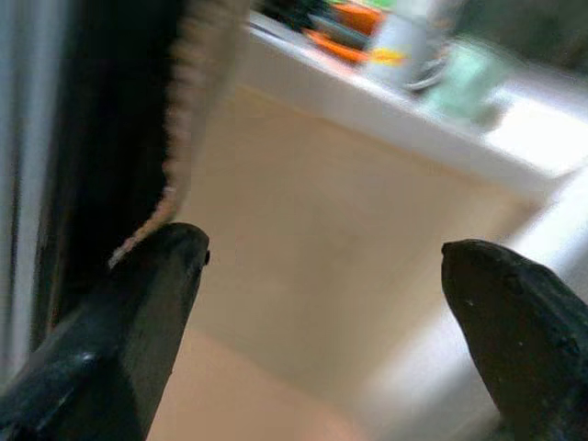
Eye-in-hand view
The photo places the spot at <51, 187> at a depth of 6.7 centimetres.
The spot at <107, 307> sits 6.1 centimetres from the camera.
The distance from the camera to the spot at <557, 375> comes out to 6.1 centimetres.
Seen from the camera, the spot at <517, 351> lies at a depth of 7.1 centimetres.
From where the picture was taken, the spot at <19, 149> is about 6.4 centimetres away.
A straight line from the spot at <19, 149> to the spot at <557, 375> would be 9.9 centimetres long.
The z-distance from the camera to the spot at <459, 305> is 9.1 centimetres.
